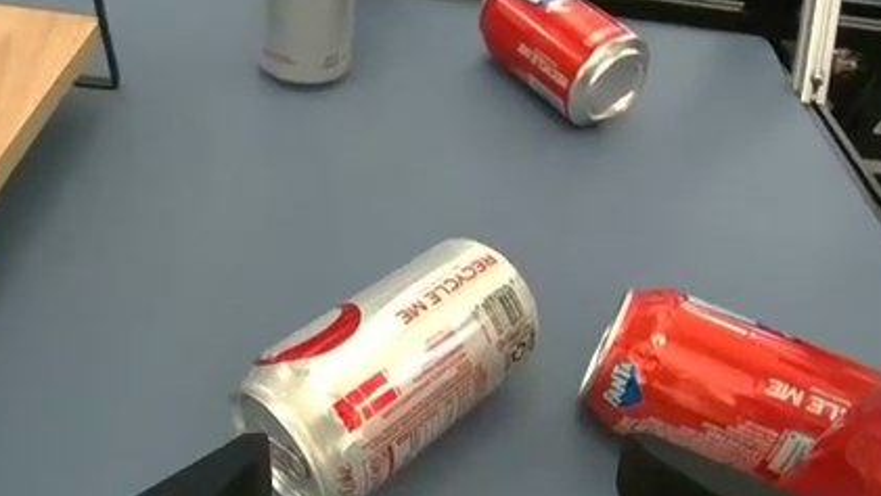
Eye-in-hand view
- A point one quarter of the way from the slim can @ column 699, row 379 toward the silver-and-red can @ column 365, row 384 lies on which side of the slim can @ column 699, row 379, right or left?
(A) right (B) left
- (B) left
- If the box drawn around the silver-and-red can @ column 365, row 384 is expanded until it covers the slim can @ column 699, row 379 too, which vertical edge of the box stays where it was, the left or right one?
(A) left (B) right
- (A) left
